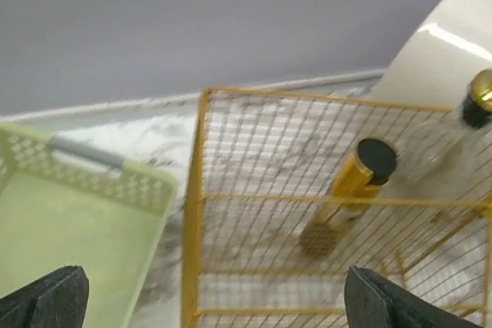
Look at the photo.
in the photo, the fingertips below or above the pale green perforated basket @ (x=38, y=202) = below
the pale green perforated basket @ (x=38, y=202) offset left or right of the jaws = 224 millimeters left
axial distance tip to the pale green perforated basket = 278 millimeters
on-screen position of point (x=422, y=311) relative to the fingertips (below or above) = below
